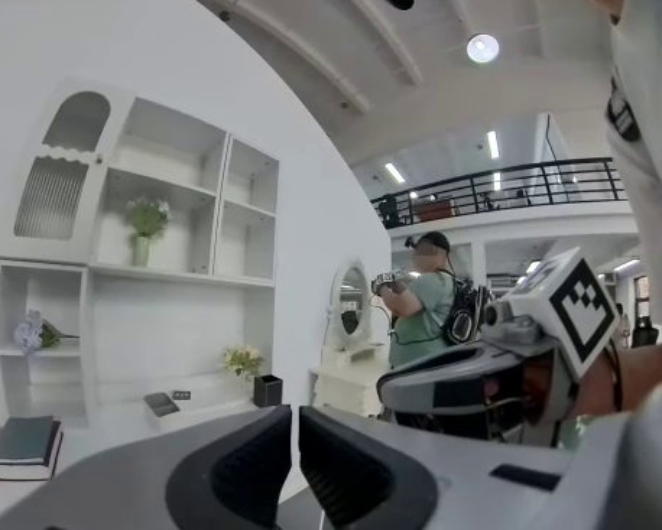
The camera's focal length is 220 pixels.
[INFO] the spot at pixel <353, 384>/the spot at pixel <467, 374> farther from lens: spot at pixel <353, 384>
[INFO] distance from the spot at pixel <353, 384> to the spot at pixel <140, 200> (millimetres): 1406
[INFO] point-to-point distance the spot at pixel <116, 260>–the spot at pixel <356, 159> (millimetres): 5624
